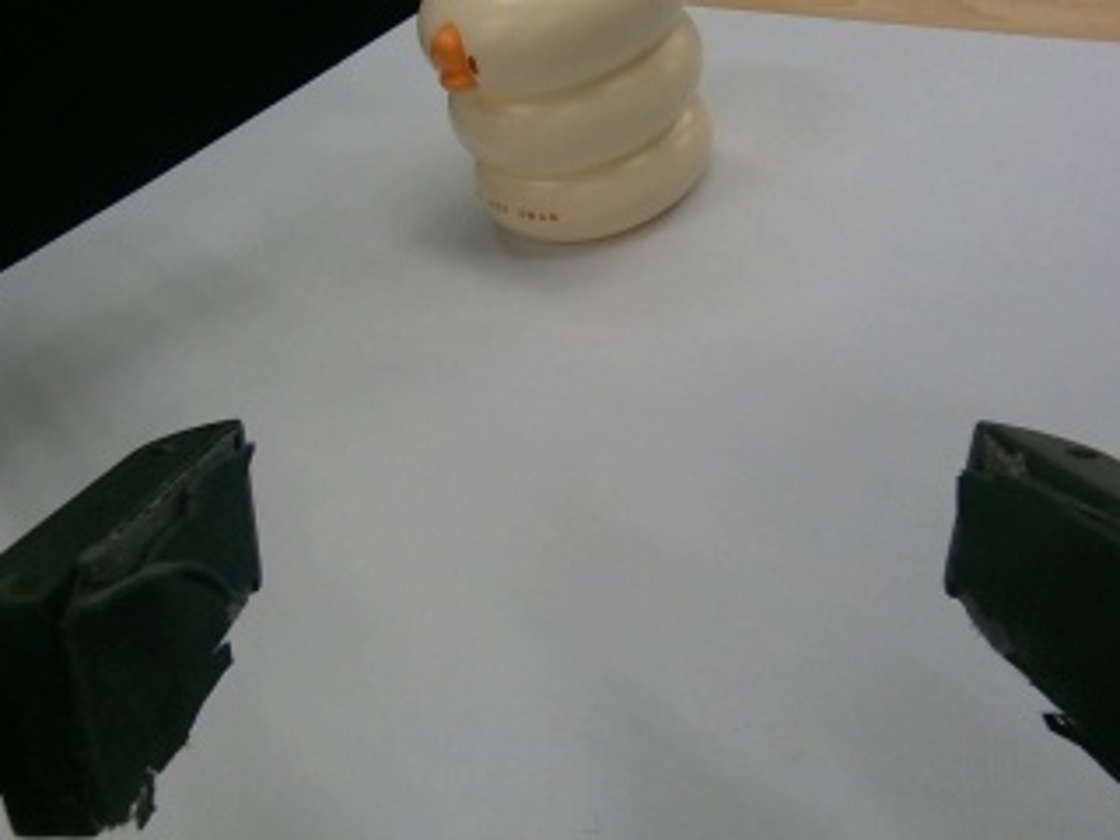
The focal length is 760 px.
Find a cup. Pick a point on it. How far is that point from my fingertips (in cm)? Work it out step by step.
Where the fingertips would meet: at (587, 463), depth ≈ 11.2 cm
Cup: at (575, 113), depth ≈ 26.8 cm
Forward = object depth − fingertip depth = 26.8 − 11.2 = 15.6 cm
Right of the fingertips ≈ 0.8 cm
Down from the fingertips ≈ -11.4 cm
Total distance = √(forward² + right² + down²) = √(15.6² + 0.8² + (-11.4)²) = 19.3 cm
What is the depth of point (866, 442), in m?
0.215
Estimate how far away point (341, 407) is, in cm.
28.9
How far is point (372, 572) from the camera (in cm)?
23.4
